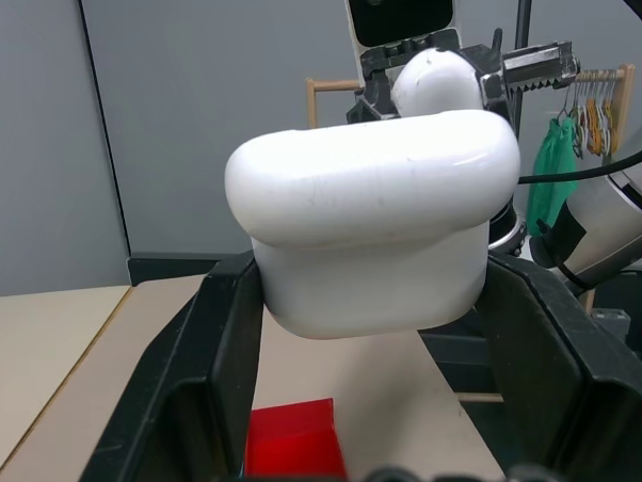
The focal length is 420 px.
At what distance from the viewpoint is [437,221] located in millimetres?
73

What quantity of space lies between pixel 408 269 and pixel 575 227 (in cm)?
28.7

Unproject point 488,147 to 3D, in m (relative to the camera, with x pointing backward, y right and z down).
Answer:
(-0.070, 0.028, -0.016)

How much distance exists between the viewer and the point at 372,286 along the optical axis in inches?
3.43

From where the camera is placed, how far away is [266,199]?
7.1 centimetres

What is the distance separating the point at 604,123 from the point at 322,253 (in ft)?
4.416

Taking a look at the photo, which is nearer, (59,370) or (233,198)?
(233,198)

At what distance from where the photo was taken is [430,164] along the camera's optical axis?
6.9 centimetres

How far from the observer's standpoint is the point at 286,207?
0.071m

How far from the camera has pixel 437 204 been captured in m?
0.071

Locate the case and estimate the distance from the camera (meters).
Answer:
[370, 234], 0.074 meters

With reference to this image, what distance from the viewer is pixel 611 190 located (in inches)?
11.40

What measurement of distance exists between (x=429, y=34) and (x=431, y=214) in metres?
0.131

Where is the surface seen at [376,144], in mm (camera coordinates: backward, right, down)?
(-71, 10, -16)

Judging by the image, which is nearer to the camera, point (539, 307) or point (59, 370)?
point (539, 307)

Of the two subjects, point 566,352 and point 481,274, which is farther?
point 481,274

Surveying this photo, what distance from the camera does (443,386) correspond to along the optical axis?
39.8 cm

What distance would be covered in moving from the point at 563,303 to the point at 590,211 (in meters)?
0.282
